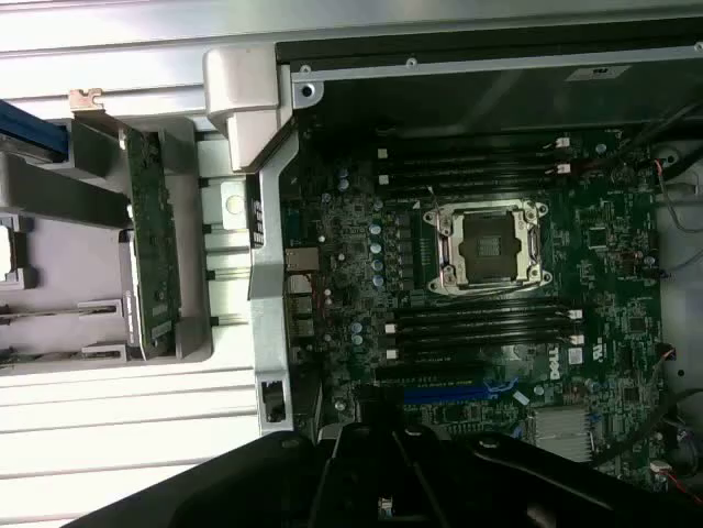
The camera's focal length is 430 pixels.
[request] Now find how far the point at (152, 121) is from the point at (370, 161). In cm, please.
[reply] 18.8 cm
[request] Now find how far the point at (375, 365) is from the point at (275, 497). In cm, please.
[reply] 27.0 cm
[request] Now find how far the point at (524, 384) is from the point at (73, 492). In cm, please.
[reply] 39.7 cm
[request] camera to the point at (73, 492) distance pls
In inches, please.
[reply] 14.5 in
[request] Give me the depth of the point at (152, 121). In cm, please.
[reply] 36.3 cm
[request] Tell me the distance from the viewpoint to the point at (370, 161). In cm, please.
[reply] 35.5 cm
